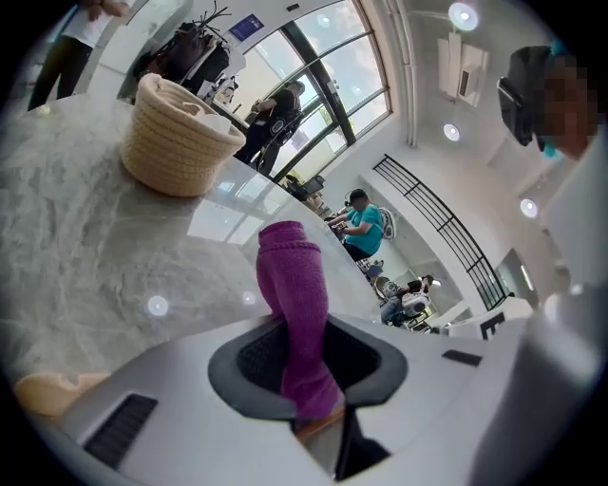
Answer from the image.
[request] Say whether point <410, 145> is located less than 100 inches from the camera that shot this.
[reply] no
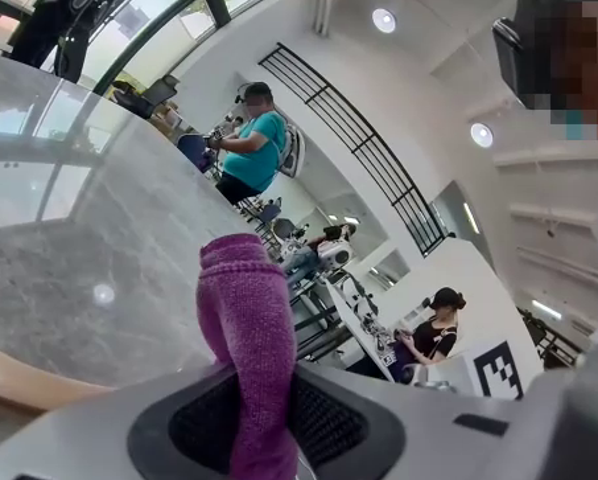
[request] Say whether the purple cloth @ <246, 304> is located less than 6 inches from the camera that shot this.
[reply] yes
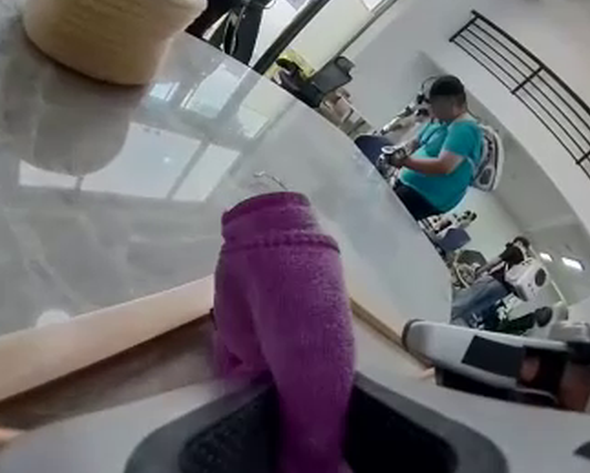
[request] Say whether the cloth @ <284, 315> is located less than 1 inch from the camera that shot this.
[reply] no
